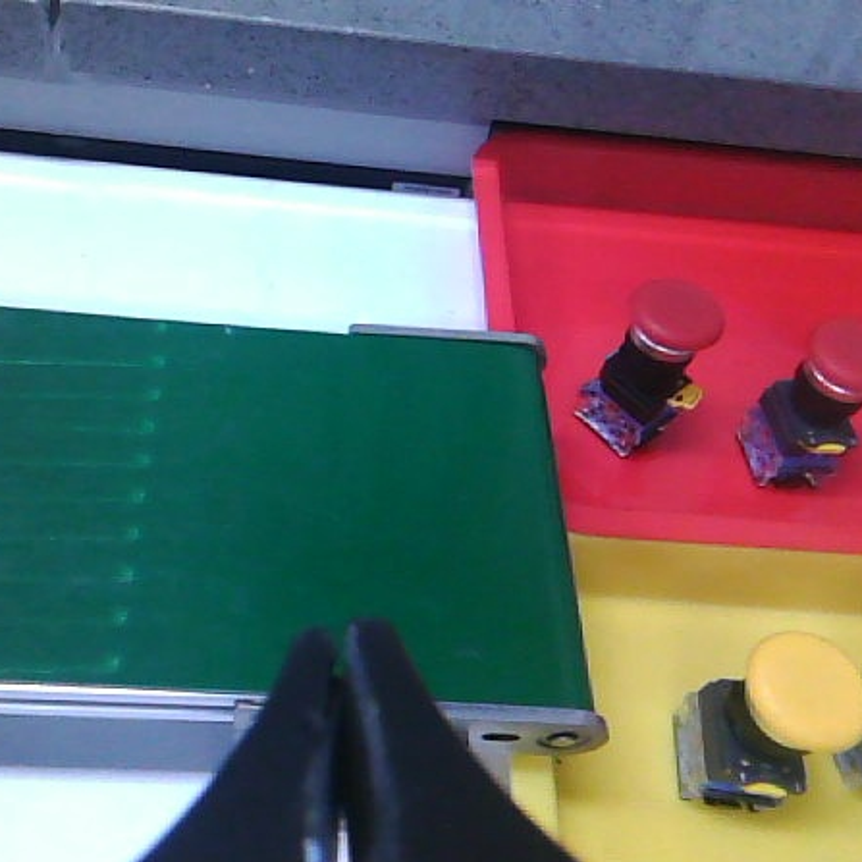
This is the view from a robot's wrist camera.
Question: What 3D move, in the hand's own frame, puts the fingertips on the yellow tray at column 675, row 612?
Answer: 5.2 inches right; 5.1 inches down; 9.4 inches forward

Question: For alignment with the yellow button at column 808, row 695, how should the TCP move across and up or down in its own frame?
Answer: 5.4 inches right; 4.0 inches down

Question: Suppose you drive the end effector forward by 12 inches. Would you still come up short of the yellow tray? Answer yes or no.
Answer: no

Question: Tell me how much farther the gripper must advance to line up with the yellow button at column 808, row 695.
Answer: 5.7 inches

